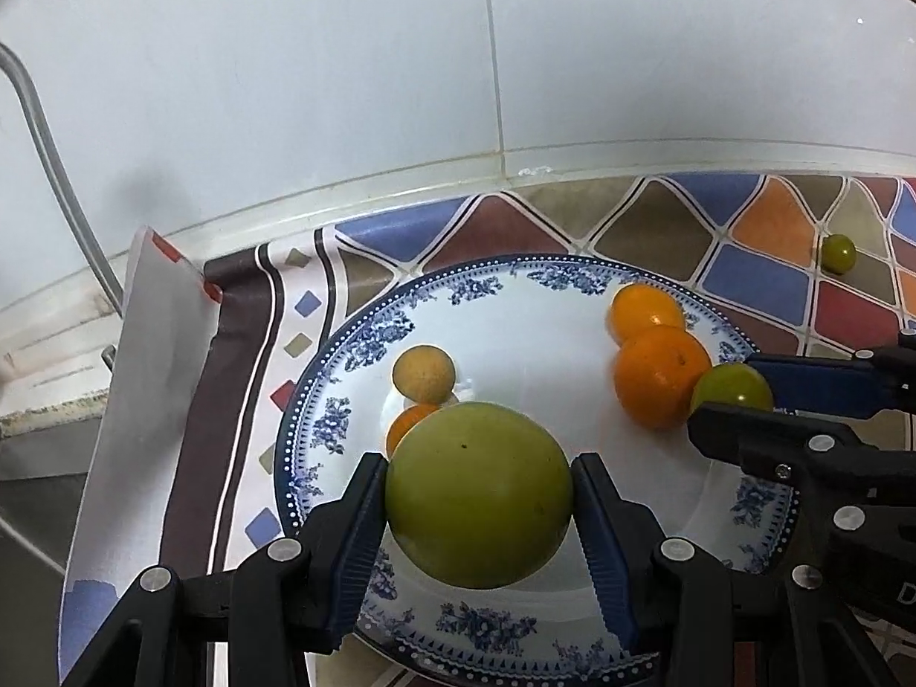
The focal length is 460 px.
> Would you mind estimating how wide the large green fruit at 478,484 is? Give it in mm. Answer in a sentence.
A gripper closing on the large green fruit at 478,484 needs an opening of about 44 mm.
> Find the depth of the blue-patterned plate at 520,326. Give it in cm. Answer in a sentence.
The camera sees the blue-patterned plate at 520,326 at a depth of 22.9 cm.
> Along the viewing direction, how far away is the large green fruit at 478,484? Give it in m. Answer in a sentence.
The large green fruit at 478,484 appears at a camera distance of 0.094 m.
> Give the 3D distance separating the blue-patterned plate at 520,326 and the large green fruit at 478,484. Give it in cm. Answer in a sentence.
The direct distance between the blue-patterned plate at 520,326 and the large green fruit at 478,484 works out to 14.2 cm.
